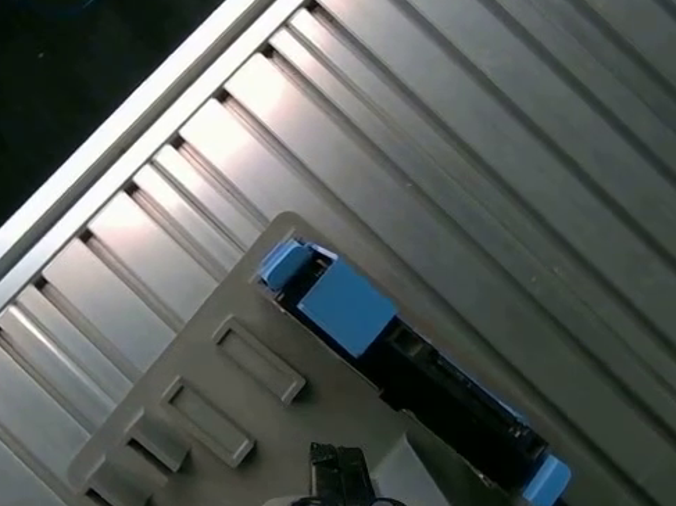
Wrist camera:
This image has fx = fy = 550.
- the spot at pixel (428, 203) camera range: 337 mm
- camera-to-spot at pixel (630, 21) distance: 345 mm
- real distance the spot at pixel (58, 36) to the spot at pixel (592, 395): 1209 mm
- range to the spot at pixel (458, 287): 338 mm
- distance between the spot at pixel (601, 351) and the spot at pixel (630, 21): 204 mm
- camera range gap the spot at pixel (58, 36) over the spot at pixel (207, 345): 800 mm
